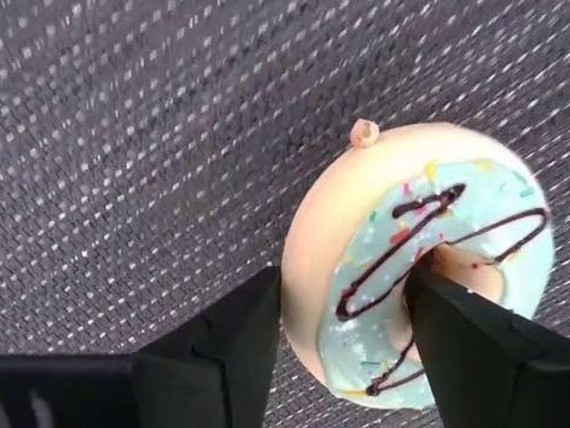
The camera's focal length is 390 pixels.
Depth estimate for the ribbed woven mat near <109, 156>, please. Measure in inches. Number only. 5.1
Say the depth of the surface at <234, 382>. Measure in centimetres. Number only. 6.4
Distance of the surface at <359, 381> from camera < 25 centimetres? Yes
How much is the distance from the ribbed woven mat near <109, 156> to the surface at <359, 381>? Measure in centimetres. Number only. 10.3
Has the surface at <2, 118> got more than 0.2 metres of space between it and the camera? No
